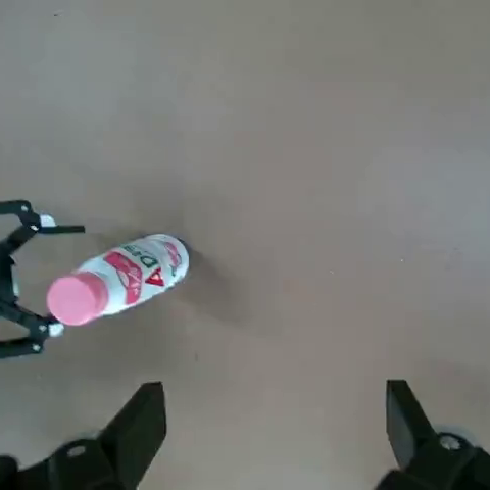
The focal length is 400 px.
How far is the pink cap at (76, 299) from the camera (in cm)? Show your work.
Actual size: about 4.5 cm
Opposite edges: (48, 307), (107, 291)
Size in pixels = sqrt((107 - 48)^2 + (307 - 291)^2) = 61 px
Distance from the camera = focal length * actual size / size in pixels = 400 * 4.5 / 61 = 29.5 cm
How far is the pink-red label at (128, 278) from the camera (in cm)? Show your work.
Actual size: about 4.6 cm
Opposite edges: (115, 251), (138, 297)
Size in pixels = sqrt((138 - 115)^2 + (297 - 251)^2) = 51 px
Distance from the camera = focal length * actual size / size in pixels = 400 * 4.6 / 51 = 36.1 cm
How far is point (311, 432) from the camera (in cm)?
52.7
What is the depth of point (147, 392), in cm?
12.9
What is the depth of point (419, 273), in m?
0.495
